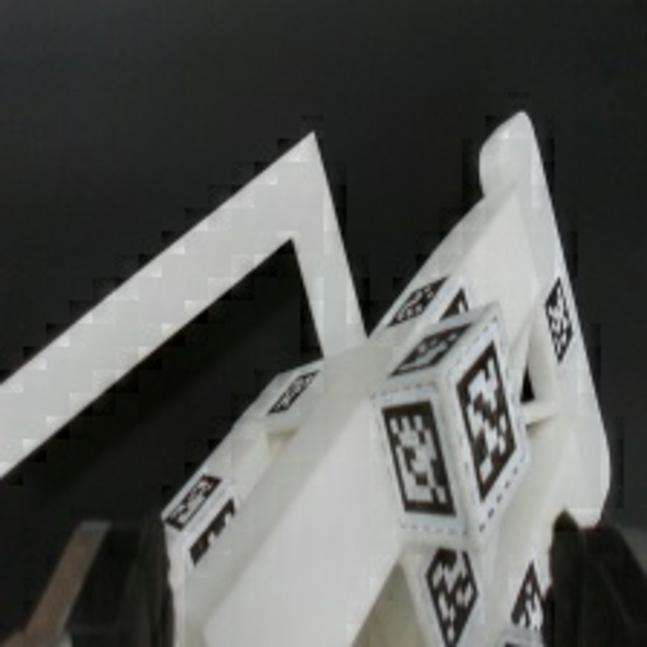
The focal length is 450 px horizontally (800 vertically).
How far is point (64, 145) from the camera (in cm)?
22.5
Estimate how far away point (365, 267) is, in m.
0.243
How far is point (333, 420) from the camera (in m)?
0.153
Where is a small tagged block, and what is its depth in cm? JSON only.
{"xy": [449, 411], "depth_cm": 12.6}
